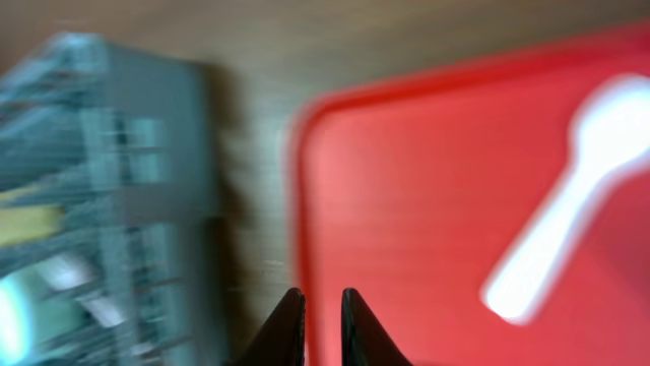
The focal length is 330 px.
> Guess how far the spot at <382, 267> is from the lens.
approx. 26.1 cm
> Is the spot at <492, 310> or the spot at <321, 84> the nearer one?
the spot at <492, 310>
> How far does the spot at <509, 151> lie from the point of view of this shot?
approx. 22.0 cm
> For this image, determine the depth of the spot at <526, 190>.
approx. 21.5 cm
